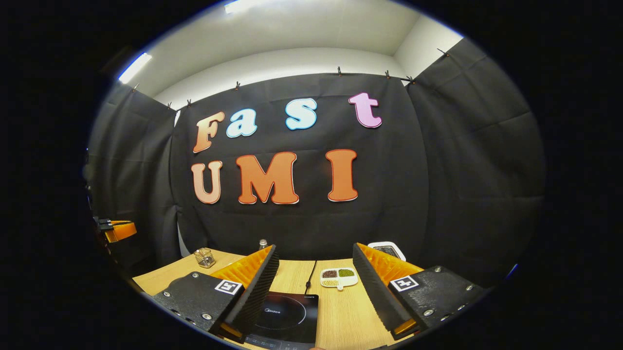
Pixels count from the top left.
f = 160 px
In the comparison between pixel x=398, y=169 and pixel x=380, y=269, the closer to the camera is pixel x=380, y=269.
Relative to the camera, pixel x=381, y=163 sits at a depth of 30 in.
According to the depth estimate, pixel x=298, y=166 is 32 in from the camera.
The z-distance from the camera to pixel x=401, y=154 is 30 in.
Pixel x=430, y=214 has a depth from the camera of 26 in.
